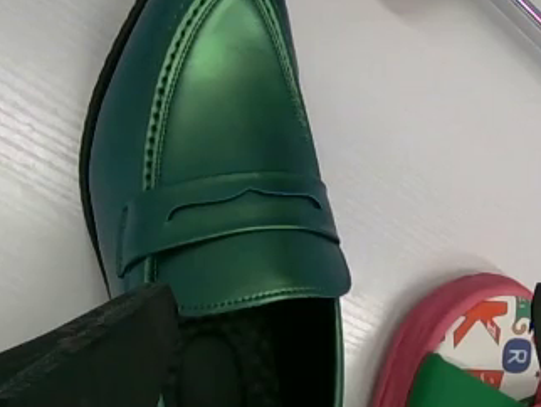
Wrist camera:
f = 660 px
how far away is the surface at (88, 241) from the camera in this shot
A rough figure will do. The surface at (88, 241) sits about 333 millimeters away.
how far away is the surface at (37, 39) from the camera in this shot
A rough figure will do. The surface at (37, 39) sits about 331 millimeters away.
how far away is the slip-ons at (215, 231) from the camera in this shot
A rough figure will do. The slip-ons at (215, 231) sits about 276 millimeters away.
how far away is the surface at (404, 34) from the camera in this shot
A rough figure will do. The surface at (404, 34) sits about 401 millimeters away.
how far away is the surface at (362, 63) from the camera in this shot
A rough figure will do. The surface at (362, 63) sits about 389 millimeters away.
